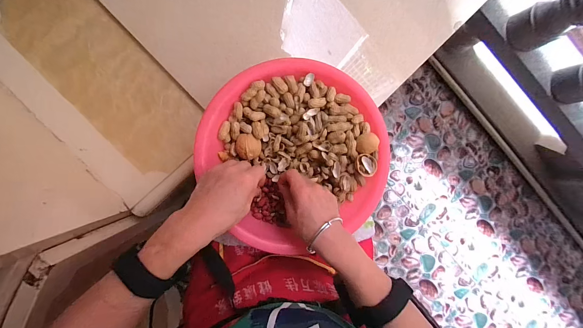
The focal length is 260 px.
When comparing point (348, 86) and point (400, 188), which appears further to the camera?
point (400, 188)

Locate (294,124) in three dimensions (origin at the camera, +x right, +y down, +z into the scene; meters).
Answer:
(0.004, -0.058, 0.379)

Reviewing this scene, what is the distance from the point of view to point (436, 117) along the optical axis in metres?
0.926

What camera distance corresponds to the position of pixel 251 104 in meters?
0.369

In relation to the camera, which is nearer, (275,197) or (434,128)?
(275,197)

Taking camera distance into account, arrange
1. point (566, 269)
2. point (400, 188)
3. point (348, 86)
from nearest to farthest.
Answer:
1. point (348, 86)
2. point (400, 188)
3. point (566, 269)

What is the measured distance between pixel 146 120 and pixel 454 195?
980mm

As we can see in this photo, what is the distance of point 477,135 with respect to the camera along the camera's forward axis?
94.1cm

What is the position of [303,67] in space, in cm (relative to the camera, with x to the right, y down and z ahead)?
(1.7, -13.7, 37.0)

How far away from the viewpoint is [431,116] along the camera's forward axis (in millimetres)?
925

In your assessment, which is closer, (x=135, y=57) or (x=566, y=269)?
(x=135, y=57)

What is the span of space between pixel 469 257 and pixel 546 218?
0.348 meters

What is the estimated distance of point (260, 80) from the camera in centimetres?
35.8

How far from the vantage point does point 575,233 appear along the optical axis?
3.190 feet

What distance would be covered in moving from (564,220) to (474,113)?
20.89 inches

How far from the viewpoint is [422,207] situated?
3.029 ft

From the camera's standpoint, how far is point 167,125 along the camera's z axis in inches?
17.30

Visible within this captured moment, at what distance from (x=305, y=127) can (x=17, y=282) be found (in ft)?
1.193

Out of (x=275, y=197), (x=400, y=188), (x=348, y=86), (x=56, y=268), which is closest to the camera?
(x=56, y=268)

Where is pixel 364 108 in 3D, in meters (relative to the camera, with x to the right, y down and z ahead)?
(0.106, -0.081, 0.380)

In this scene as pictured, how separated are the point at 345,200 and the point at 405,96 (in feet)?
2.153

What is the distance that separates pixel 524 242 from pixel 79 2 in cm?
145.0

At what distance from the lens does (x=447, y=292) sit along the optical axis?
93.9 cm
